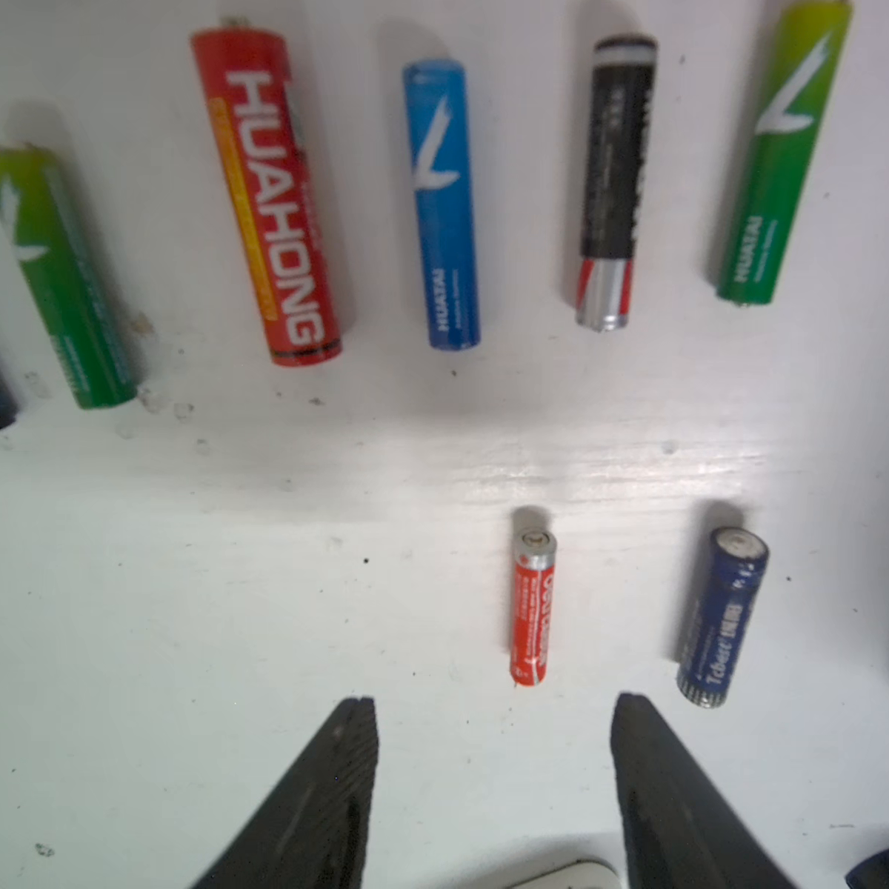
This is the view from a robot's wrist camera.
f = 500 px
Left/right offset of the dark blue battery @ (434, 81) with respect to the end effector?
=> 1.0cm to the left
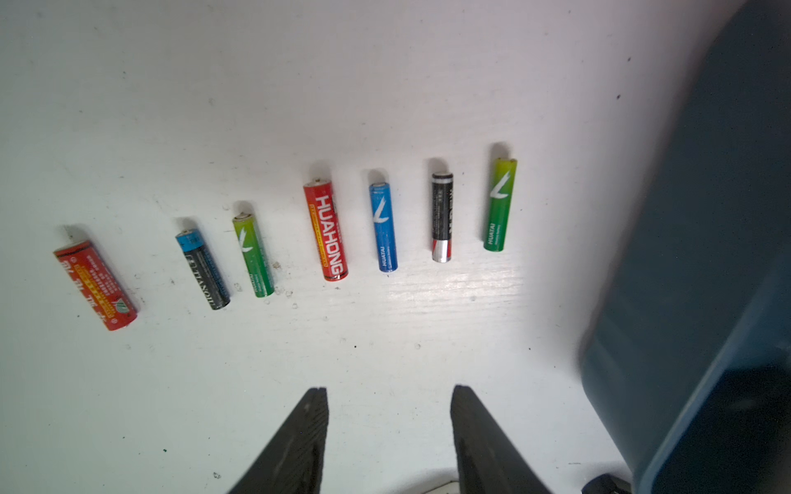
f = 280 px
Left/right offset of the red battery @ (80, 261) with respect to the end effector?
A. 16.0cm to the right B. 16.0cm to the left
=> B
